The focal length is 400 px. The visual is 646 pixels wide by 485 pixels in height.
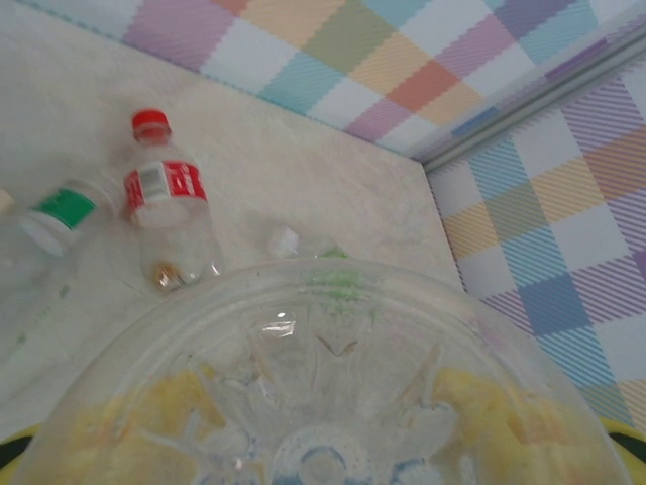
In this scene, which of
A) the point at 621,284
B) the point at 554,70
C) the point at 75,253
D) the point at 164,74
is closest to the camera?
the point at 75,253

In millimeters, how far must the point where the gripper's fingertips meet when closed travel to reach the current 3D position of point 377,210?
539

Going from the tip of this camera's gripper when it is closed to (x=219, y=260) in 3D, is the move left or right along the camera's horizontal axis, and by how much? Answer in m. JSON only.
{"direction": "left", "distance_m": 0.079}

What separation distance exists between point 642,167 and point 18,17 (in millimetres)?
790

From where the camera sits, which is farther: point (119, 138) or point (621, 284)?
point (621, 284)

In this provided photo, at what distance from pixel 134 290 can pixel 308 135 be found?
34.0 cm

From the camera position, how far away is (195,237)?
30.3 centimetres

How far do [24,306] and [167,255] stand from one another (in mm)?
95

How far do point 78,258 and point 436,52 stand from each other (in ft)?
1.639

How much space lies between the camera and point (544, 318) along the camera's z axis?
26.25 inches

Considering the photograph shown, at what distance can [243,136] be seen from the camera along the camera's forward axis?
1.546 ft

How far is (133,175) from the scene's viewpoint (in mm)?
307

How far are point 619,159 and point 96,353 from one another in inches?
29.17

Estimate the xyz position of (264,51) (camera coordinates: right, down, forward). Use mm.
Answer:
(-62, -228, 467)

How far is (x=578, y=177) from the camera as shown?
0.649 meters

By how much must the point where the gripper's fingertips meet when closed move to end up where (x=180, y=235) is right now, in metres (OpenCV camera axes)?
(-0.104, -0.041, 0.205)

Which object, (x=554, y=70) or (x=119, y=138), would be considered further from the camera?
(x=554, y=70)

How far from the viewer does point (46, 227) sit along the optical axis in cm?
24.5

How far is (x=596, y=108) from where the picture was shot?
2.092 feet

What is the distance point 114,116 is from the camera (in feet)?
1.181

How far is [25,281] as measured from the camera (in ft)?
0.871

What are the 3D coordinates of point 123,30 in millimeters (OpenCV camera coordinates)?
(-198, -218, 402)

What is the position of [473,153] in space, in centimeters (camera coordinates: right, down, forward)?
(30.5, -17.7, 76.9)

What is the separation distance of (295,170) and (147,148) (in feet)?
0.711

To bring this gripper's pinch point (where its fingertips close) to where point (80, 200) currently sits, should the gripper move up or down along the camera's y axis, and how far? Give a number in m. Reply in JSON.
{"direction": "up", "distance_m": 0.064}

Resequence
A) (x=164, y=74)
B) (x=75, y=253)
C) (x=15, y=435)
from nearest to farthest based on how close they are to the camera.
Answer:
(x=15, y=435)
(x=75, y=253)
(x=164, y=74)

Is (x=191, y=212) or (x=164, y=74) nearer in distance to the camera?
(x=191, y=212)
